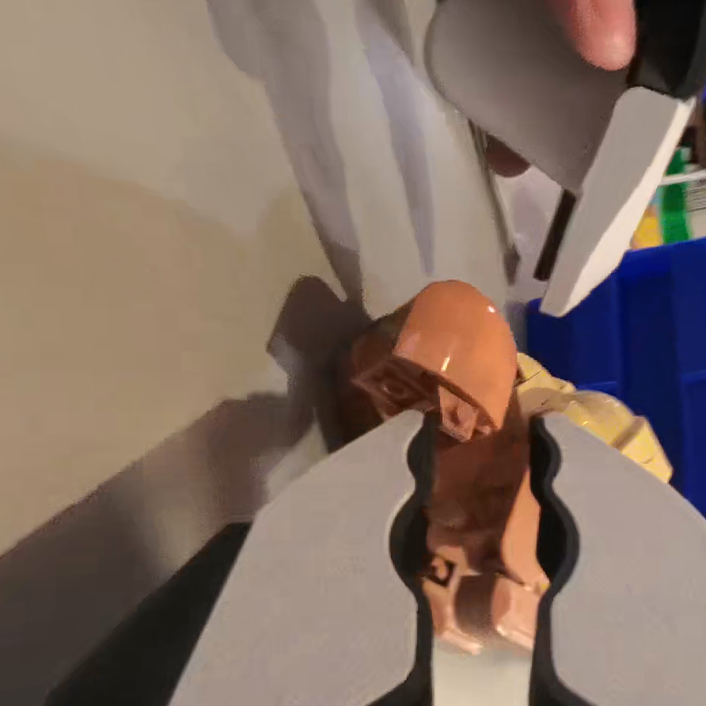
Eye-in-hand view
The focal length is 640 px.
### Going by depth from the camera, is the spot at (442, 317) the nearer one relative to the spot at (78, 247)? Write 1 for yes and 0 for no.
0

### Depth reading at the spot at (183, 369) (cm)? Tell me briefly.
Looks like 13.4 cm.

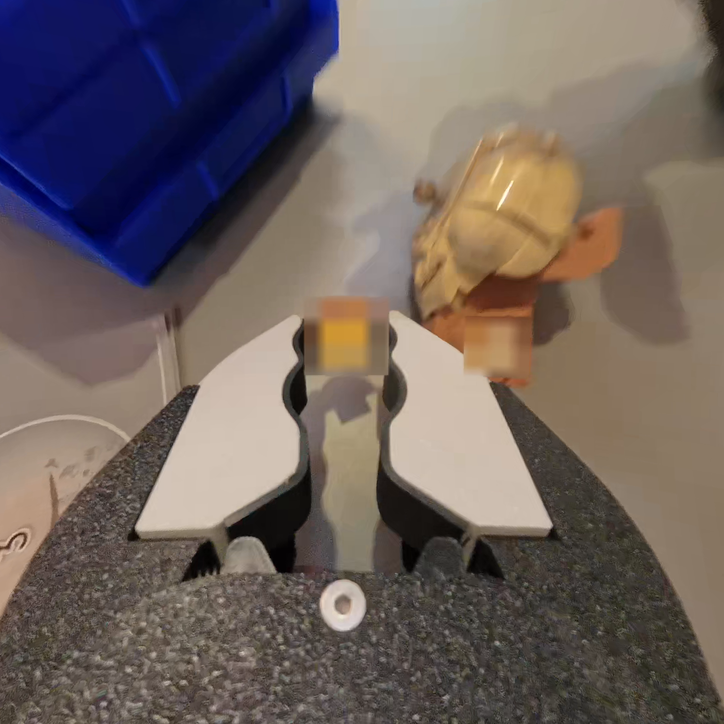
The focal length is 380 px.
### Going by depth from the camera, is the spot at (281, 657) the nearer one relative to the spot at (380, 189)? Write 1 for yes and 0 for no.
1

### Depth reading at the spot at (285, 164) (cm)? Tell me briefly.
Looks like 24.2 cm.

